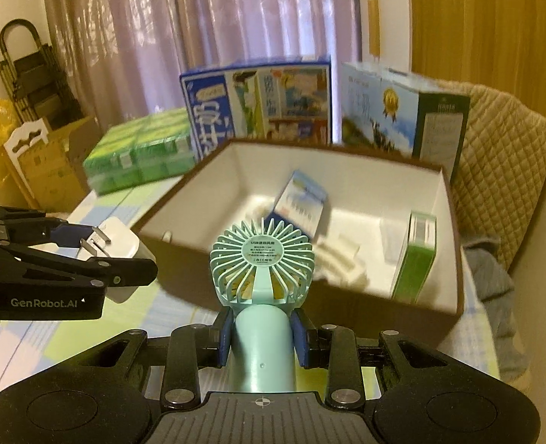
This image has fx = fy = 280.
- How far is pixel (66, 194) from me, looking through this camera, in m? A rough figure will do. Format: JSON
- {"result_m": 1.06}
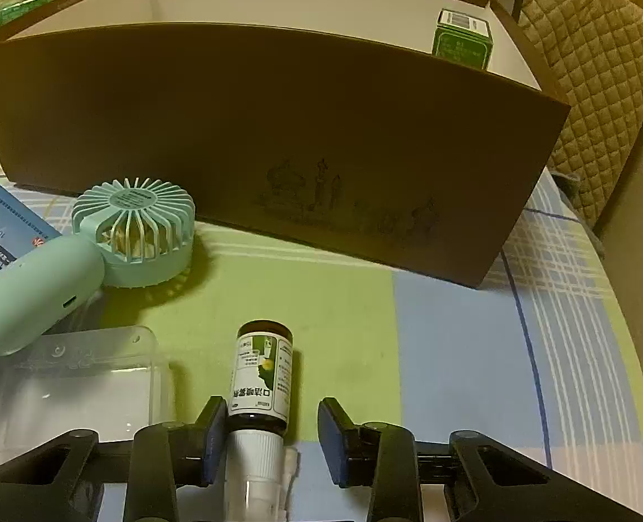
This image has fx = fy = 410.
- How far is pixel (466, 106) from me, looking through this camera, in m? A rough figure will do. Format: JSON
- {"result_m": 0.15}
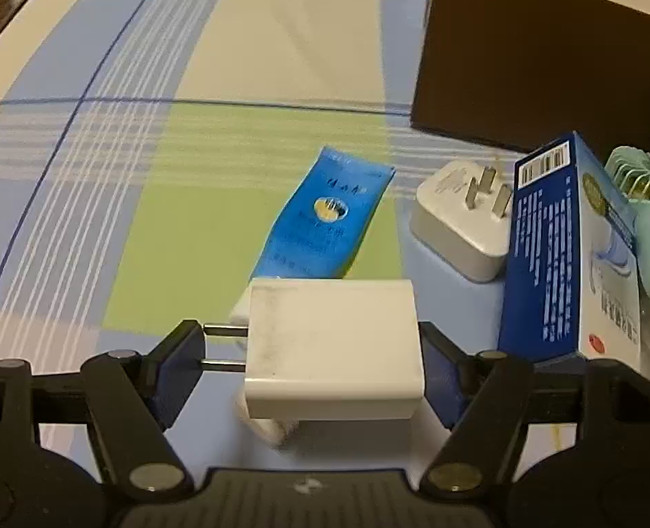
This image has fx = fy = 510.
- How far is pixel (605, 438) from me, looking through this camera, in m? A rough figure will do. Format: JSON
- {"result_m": 0.07}
